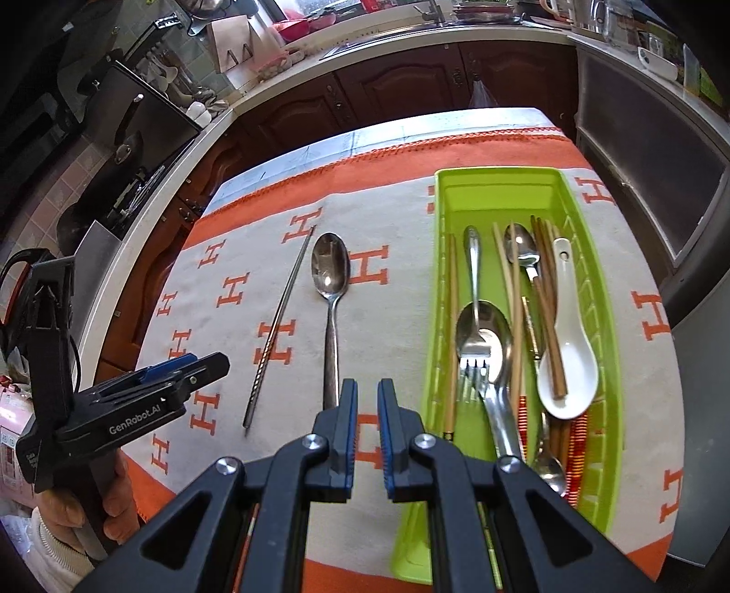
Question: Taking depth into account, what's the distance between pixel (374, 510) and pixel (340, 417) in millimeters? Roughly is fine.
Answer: 117 mm

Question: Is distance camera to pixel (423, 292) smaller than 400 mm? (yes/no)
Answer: yes

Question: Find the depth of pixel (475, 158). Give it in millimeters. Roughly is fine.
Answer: 276 mm

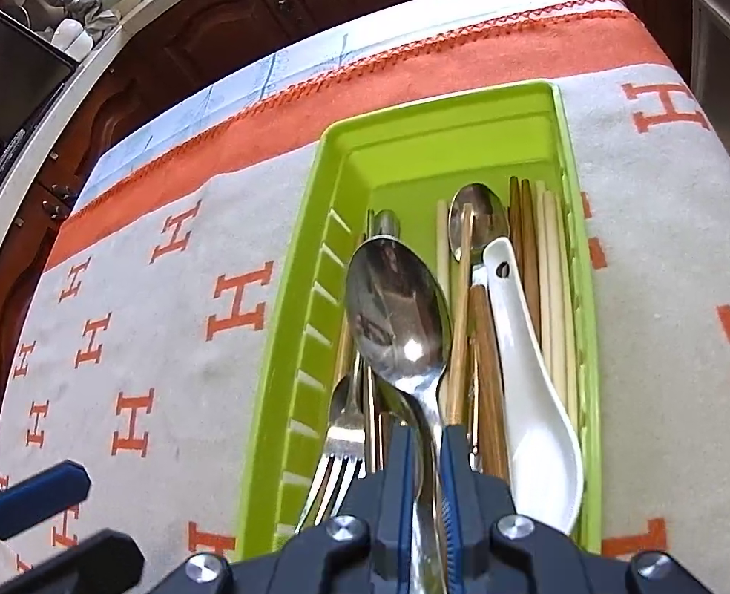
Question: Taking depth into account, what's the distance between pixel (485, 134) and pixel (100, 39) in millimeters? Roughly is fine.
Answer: 1018 mm

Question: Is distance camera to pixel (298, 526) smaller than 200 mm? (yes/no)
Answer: yes

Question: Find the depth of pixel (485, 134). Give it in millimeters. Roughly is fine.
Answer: 206 mm

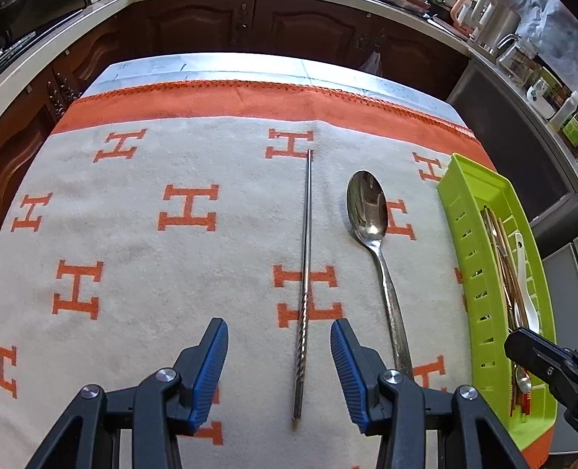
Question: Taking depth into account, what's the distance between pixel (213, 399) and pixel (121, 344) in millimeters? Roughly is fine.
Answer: 70 mm

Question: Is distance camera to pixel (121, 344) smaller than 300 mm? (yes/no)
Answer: yes

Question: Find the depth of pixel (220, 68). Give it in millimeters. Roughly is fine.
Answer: 322 mm

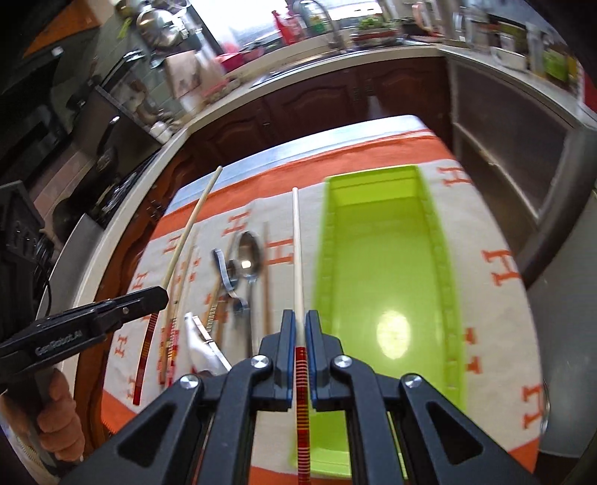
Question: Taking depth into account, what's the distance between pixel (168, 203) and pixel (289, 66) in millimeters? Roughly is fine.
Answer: 943 mm

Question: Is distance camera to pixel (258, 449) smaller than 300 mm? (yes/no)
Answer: yes

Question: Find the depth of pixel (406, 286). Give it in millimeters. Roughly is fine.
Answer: 202 mm

